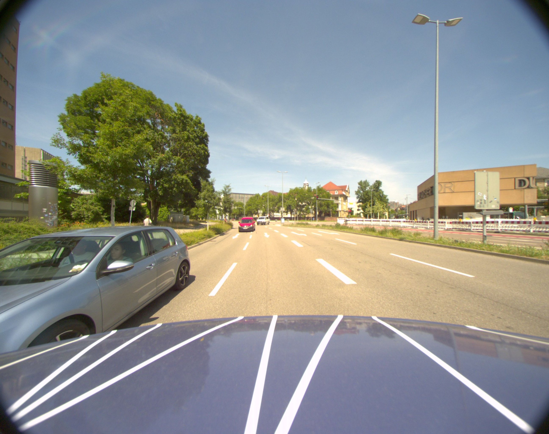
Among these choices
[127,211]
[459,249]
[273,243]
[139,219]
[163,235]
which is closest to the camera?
[163,235]

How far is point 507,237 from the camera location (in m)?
13.8

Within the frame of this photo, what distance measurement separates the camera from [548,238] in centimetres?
1296

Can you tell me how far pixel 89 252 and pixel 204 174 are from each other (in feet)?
89.1

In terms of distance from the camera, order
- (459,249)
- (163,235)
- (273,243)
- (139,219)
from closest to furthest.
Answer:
(163,235) < (459,249) < (273,243) < (139,219)

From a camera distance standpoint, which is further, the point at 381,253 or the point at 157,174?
the point at 157,174

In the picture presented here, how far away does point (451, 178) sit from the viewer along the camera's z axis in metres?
26.2

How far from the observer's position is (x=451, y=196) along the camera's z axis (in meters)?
26.2

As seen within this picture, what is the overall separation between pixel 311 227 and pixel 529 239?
61.6 ft

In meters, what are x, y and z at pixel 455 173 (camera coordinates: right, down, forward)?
(24.23, -6.11, 25.96)

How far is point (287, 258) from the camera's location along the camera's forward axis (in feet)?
26.3

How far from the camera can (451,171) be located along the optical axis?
1030 inches

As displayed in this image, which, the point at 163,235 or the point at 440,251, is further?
the point at 440,251

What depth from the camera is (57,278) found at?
9.88ft

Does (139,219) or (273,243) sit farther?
(139,219)

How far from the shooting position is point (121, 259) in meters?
4.10

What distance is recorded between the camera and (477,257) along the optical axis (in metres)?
7.15

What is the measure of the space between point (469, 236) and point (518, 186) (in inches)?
667

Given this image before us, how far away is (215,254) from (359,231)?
14923 mm

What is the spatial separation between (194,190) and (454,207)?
3796 cm

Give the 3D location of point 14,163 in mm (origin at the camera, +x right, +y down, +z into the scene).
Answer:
(-47344, -10141, 34934)

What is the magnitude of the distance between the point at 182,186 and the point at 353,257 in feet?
78.5

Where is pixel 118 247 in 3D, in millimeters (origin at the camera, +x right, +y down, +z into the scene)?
(-2302, 408, 2818)
